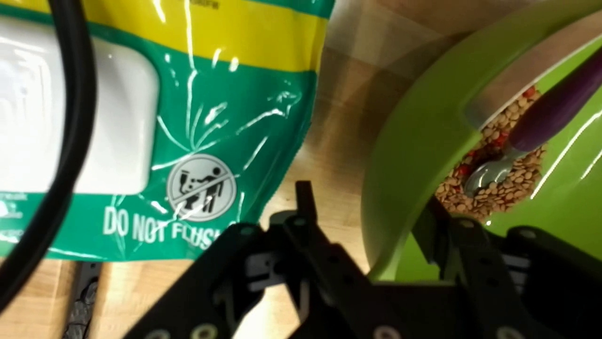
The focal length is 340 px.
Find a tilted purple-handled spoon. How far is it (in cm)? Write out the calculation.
Pixel: (553, 112)
Opposite edges: (526, 112), (550, 138)
Size in pixels = sqrt((550 - 526)**2 + (138 - 112)**2) = 35 px
Real size ~ 1.5 cm
Distance = focal length * real size / size in pixels = 340 * 1.5 / 35 = 14.6 cm
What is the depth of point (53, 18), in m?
0.10
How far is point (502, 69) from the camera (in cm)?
10.9
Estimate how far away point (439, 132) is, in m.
0.12
